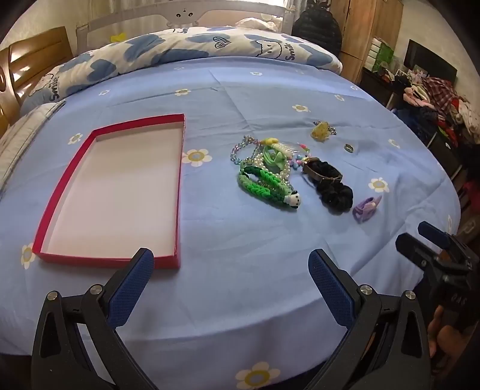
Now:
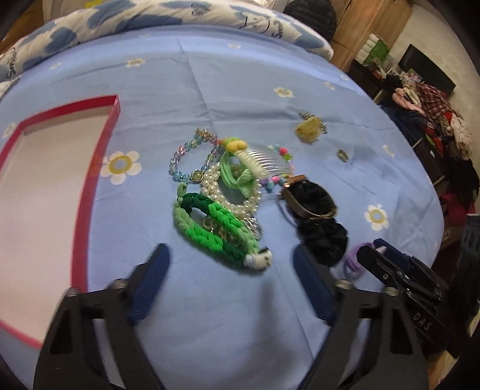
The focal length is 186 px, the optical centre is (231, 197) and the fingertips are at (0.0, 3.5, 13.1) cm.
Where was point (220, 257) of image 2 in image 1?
[268, 200]
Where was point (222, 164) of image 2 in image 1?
[264, 153]
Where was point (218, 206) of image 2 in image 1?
[265, 171]
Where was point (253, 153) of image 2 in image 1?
[283, 144]
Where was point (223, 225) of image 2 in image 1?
[269, 182]
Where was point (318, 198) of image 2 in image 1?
[328, 170]
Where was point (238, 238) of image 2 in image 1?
[279, 188]
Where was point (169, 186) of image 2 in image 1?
[232, 167]
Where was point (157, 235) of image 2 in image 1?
[229, 191]
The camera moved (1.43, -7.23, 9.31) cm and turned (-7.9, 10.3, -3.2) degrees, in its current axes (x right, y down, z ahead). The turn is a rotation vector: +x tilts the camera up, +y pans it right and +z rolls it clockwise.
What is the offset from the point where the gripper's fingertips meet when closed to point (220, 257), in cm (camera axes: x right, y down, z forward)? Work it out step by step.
Same point in image 1: (268, 200)
Lens distortion: small
With the camera's turn undone = (268, 200) rotated by (7.9, -10.3, 3.2) degrees = (235, 175)
Parallax in y = 175 - 257 = -82 px
Pixels from centre = 175 - 197 = -22 px
Depth = (focal length * move down - pixels from centre * move ahead) / parallax = (186 * (-7.23) - (-22) * 9.31) / (-82) = (-1344.78 - (-204.82)) / (-82) = -1139.96 / (-82) = 13.9 cm
Right of the camera = (x - centre x) * depth / focal length = (220 - 231) * 13.9 / 186 = -0.8 cm
Down from the camera = (y - centre y) * depth / focal length = (257 - 197) * 13.9 / 186 = 4.5 cm
Offset = (right, down, depth) - fingertips = (-0.8, 4.5, 13.9) - (0.0, 3.5, 13.1) = (-0.8, 1.0, 0.8) cm
Would the fingertips close on that exact spot? maybe
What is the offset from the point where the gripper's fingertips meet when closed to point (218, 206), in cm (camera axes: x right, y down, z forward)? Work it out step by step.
Same point in image 1: (265, 171)
Lens distortion: small
With the camera's turn undone = (265, 171) rotated by (7.9, -10.3, 3.2) degrees = (234, 146)
Parallax in y = 146 - 206 = -60 px
Pixels from centre = 146 - 197 = -51 px
Depth = (focal length * move down - pixels from centre * move ahead) / parallax = (186 * (-7.23) - (-51) * 9.31) / (-60) = (-1344.78 - (-474.81)) / (-60) = -869.97 / (-60) = 14.5 cm
Right of the camera = (x - centre x) * depth / focal length = (218 - 231) * 14.5 / 186 = -1.0 cm
Down from the camera = (y - centre y) * depth / focal length = (206 - 197) * 14.5 / 186 = 0.7 cm
Offset = (right, down, depth) - fingertips = (-1.0, 0.7, 14.5) - (0.0, 3.5, 13.1) = (-1.0, -2.8, 1.4) cm
Would the fingertips close on that exact spot? no
